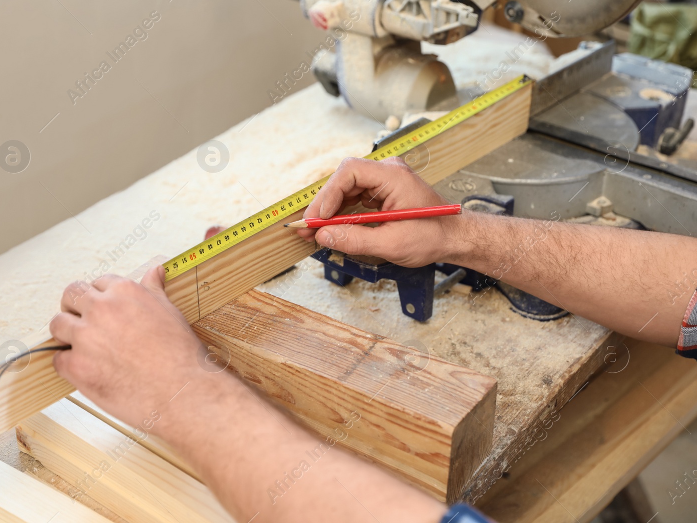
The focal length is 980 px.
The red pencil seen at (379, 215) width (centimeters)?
0.8 centimeters

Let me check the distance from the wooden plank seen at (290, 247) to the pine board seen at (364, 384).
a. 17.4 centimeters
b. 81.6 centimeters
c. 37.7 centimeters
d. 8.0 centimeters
a

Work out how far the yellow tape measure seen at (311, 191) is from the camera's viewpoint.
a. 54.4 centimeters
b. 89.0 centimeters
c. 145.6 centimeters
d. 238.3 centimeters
b

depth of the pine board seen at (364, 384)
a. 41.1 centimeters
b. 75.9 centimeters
b

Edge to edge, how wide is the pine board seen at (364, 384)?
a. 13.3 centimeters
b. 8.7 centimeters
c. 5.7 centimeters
b

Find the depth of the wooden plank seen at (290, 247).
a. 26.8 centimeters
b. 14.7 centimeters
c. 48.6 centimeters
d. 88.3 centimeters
d

